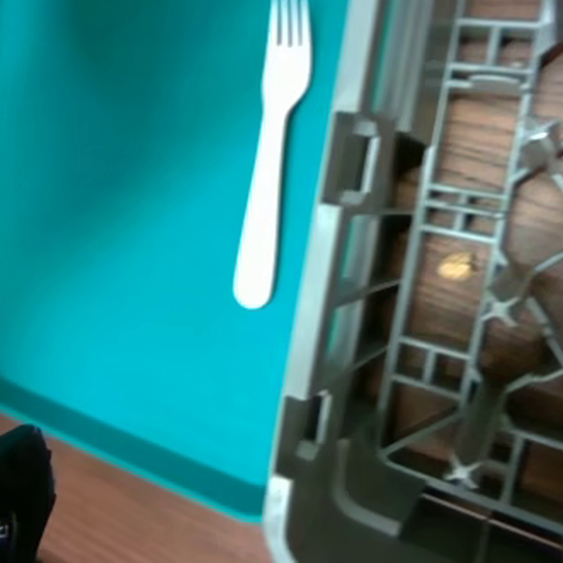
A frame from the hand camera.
Sideways adjustment for the fork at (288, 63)? Roughly is fine. Reply in plain English. Answer: The side-to-side move that centers the gripper on the fork is 14 mm to the left.
Gripper-frame vertical error to the fork? Roughly is fine. Reply in plain English. Answer: The up/down offset of the fork from the tool axis, in the gripper's own frame, is 43 mm up.
